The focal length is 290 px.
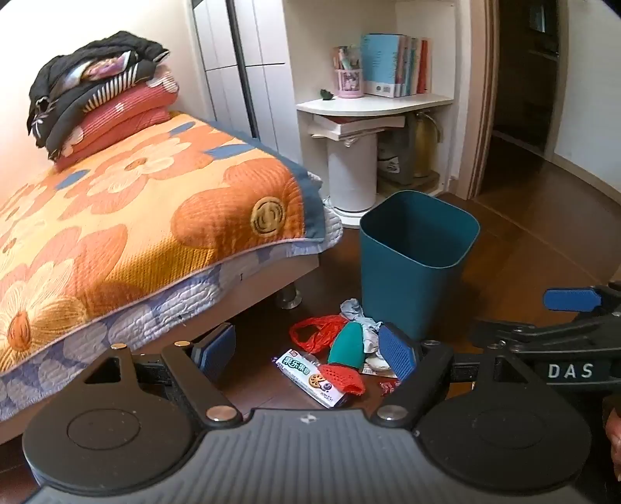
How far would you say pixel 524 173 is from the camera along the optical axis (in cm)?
121.4

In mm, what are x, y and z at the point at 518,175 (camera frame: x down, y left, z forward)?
(-437, -1163, 1205)

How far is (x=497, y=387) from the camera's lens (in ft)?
0.20

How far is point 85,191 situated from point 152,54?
727mm

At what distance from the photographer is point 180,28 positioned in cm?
117.1

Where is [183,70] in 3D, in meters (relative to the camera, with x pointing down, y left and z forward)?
(-1.100, 0.709, 1.356)

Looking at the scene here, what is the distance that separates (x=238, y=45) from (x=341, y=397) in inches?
51.87

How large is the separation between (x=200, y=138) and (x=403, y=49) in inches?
28.11

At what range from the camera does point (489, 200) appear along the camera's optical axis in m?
1.05

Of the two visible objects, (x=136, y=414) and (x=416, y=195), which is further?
(x=416, y=195)

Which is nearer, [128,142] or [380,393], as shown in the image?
[380,393]

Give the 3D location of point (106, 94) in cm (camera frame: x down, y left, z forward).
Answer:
(-65.5, 80.1, 83.5)

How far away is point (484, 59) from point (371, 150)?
550 millimetres

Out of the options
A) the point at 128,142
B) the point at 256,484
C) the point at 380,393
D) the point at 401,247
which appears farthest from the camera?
the point at 128,142

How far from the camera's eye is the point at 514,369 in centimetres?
7.0

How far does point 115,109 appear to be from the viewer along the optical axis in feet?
2.96

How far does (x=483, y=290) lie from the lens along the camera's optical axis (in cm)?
72.9

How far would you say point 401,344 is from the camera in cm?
11.0

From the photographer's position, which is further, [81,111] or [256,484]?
[81,111]

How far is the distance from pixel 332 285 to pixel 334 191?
370 mm

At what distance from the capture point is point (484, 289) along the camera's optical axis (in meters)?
0.73

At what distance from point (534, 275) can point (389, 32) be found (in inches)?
40.28

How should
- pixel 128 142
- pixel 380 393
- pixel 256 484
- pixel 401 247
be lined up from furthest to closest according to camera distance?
pixel 128 142
pixel 401 247
pixel 380 393
pixel 256 484
